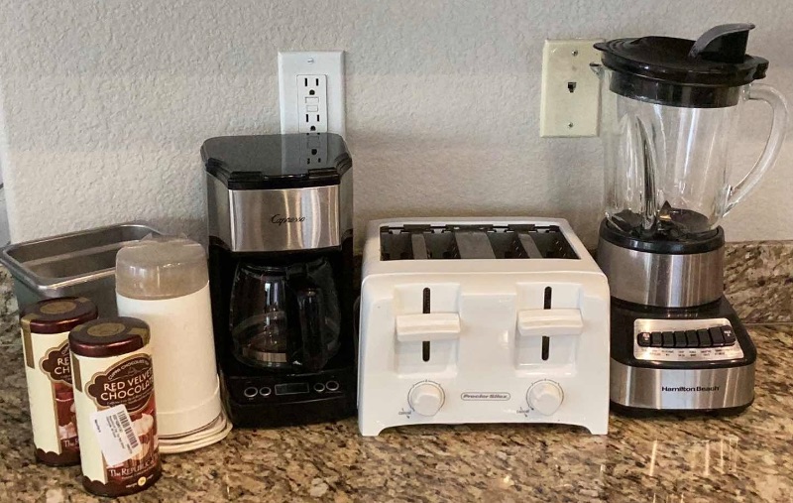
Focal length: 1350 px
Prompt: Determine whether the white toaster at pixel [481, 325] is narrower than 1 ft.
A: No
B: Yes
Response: B

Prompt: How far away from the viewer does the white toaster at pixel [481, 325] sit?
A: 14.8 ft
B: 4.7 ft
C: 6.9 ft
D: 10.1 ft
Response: B

